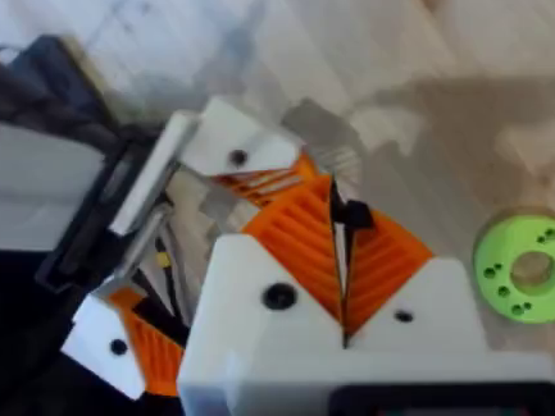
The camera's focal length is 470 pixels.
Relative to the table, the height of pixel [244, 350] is 32 centimetres.
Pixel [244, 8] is 0 centimetres above the table.
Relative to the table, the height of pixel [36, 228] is 21 centimetres.
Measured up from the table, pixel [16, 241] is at 22 centimetres.
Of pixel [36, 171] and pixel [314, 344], pixel [36, 171] is lower.
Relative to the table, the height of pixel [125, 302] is 17 centimetres.
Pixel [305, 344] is 31 centimetres above the table.
